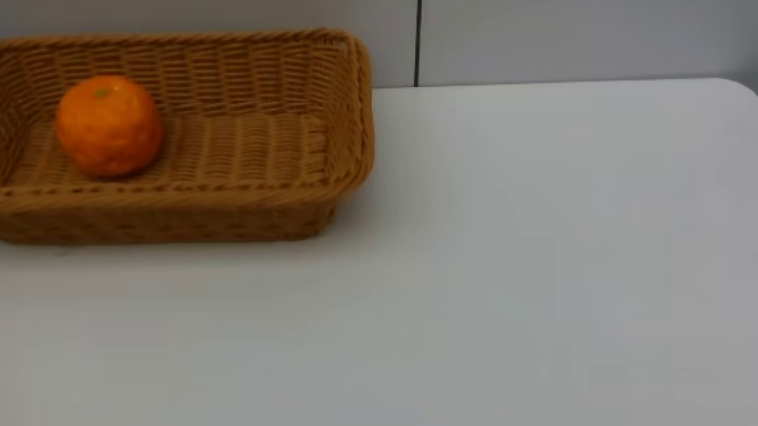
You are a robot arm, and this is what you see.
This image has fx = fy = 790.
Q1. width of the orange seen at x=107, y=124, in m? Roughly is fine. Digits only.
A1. 0.07

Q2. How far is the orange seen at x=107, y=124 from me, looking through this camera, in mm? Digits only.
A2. 557

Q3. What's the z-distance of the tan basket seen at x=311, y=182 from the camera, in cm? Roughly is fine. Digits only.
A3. 49

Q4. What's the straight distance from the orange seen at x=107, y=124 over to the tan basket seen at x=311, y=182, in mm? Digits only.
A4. 167

